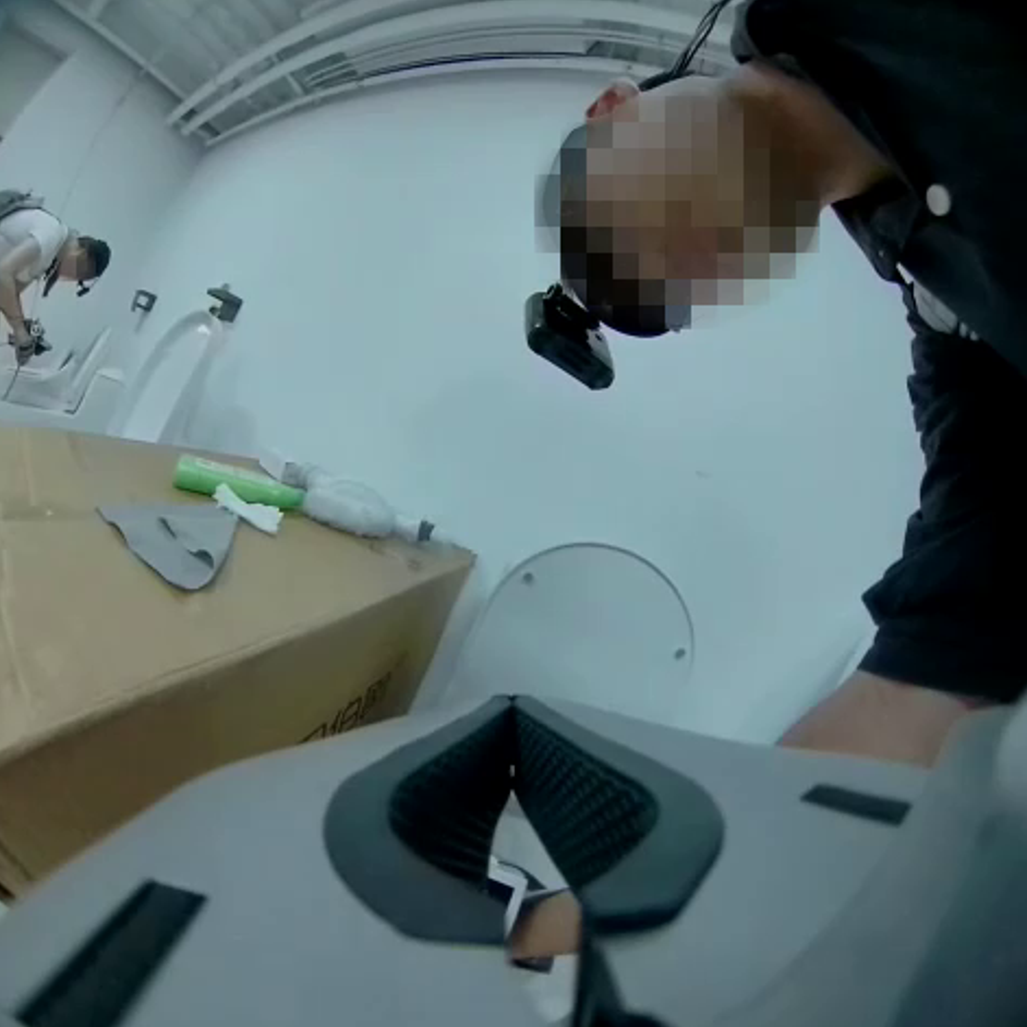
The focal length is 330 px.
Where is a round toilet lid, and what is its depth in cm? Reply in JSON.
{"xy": [583, 626], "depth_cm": 48.9}
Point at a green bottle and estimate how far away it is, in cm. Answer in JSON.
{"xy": [232, 485], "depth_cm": 42.3}
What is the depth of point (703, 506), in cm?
65.5
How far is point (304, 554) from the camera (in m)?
0.400
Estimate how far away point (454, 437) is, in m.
0.753
